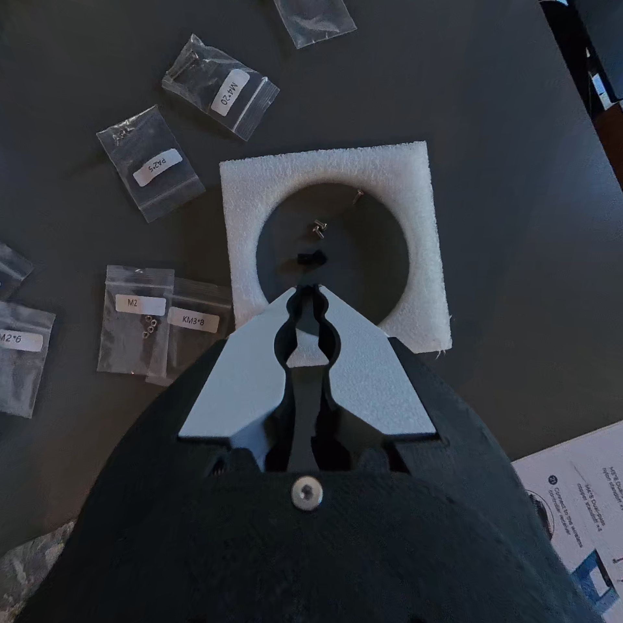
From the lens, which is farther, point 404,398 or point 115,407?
point 115,407

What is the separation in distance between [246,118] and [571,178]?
0.203 m

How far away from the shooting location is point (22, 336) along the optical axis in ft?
0.494

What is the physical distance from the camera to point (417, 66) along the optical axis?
163mm

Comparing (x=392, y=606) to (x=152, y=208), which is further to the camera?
(x=152, y=208)

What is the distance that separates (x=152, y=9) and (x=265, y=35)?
0.072 m

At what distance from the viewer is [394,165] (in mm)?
147

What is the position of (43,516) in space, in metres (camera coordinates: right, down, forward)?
(-0.150, 0.115, 0.146)

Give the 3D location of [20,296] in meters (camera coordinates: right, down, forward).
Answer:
(-0.169, -0.009, 0.152)

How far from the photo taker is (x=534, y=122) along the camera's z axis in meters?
0.162

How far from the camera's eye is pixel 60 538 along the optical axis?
14.5cm

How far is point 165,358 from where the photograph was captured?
0.498ft

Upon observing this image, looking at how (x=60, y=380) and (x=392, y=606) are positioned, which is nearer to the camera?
(x=392, y=606)

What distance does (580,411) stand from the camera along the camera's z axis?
6.08 inches

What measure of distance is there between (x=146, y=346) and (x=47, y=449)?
0.079m

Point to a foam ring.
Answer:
[323,165]

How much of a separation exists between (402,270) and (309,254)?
0.187 feet

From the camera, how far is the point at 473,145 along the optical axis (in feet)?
0.529
